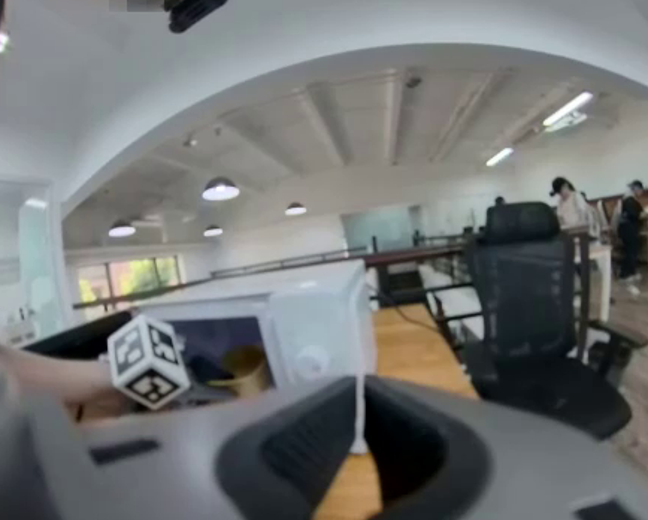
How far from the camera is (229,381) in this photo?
0.358 m

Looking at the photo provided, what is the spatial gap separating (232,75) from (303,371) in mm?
1691

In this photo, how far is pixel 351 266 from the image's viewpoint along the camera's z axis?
16.93 inches

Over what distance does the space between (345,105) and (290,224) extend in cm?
301.3

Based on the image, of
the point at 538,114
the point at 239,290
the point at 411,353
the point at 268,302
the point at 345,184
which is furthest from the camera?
the point at 345,184

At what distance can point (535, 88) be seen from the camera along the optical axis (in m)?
2.019

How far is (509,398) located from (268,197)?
589.6cm

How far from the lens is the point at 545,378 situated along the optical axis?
55.9cm

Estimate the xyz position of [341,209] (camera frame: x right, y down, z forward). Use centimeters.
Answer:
(39.7, -120.5, 533.3)

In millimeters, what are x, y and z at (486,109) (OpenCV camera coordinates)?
(2694, -2662, 2865)

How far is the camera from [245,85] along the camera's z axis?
1.198 meters

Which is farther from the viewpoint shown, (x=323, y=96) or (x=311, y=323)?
(x=323, y=96)

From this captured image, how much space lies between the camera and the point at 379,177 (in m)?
5.110

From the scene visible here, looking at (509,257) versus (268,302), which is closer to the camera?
(268,302)

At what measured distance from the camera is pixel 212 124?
315.2 cm

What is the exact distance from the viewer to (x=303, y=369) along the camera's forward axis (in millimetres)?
248

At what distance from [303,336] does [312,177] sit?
5645 millimetres

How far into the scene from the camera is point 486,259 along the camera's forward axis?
0.780m

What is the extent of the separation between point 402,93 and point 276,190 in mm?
3681

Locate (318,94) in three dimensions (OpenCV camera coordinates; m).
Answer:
(-0.153, -2.564, 3.095)

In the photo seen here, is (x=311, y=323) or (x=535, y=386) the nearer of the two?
(x=311, y=323)

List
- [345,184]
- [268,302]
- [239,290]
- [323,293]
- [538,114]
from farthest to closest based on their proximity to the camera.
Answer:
1. [345,184]
2. [538,114]
3. [239,290]
4. [268,302]
5. [323,293]

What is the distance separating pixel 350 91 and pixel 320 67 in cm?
246.6
